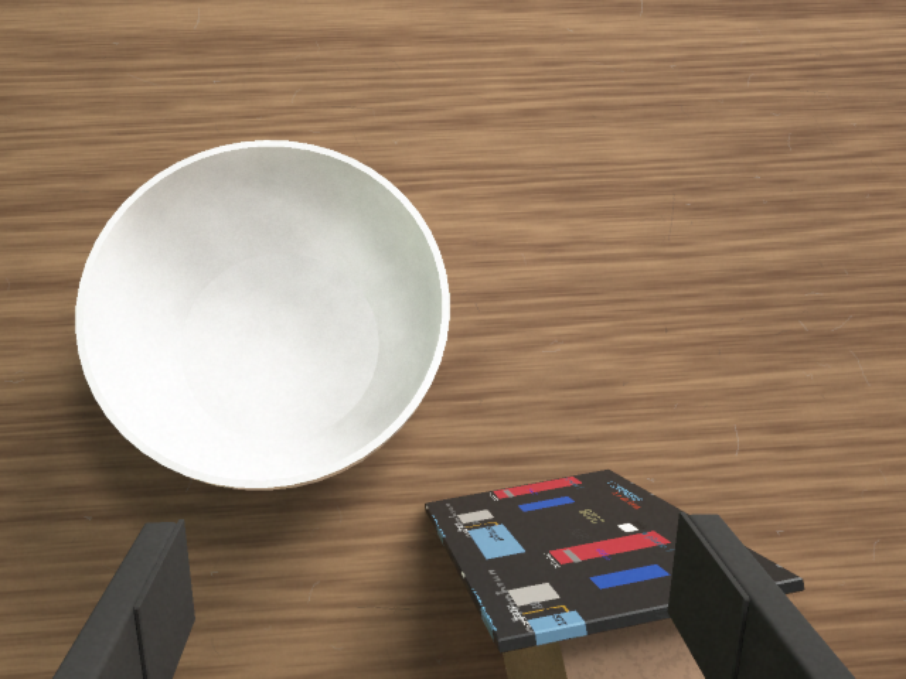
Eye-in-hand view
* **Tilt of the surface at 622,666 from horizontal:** 0°
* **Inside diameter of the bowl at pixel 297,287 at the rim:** 140mm
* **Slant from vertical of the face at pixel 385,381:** 42°
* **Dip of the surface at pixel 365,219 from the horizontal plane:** 67°
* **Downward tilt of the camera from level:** 71°
